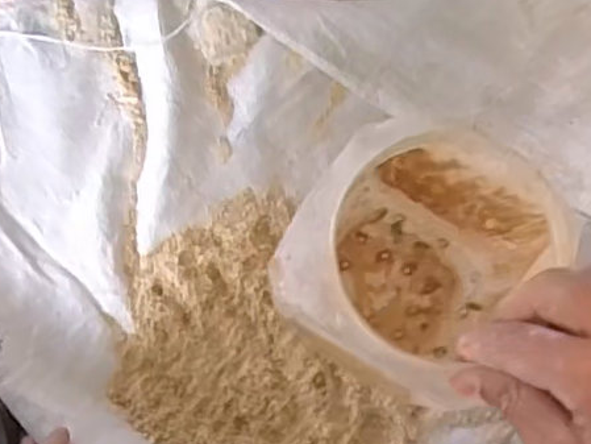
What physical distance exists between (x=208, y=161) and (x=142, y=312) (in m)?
0.134

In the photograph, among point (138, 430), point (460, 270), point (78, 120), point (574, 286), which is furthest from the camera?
point (78, 120)

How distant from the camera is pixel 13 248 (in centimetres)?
60.6

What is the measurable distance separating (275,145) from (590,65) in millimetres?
272

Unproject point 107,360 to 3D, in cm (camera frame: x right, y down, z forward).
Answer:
(-14.5, 10.6, 59.5)

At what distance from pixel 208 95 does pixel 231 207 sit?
97 millimetres

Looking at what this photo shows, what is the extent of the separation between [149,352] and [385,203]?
0.229 meters

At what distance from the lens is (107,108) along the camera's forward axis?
65.1 centimetres

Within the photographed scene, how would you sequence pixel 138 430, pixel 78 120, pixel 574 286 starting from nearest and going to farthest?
pixel 574 286 → pixel 138 430 → pixel 78 120

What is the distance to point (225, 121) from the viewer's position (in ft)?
2.146

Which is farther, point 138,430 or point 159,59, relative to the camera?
point 159,59

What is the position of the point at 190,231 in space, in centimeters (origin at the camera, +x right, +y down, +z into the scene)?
(-8.3, 0.7, 61.9)

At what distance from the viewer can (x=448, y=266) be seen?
0.472 m

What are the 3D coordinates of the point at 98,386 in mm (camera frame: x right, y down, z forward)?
(-151, 125, 588)

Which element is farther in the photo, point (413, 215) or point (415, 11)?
point (415, 11)

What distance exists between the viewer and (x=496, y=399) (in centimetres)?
31.1

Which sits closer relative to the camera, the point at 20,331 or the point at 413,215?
the point at 413,215

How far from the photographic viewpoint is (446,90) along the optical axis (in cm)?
66.3

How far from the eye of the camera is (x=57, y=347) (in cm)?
59.1

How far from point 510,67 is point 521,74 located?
11 millimetres

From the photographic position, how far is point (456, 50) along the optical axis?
26.02 inches

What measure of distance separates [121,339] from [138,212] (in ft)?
0.336

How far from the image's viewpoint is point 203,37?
66.1cm
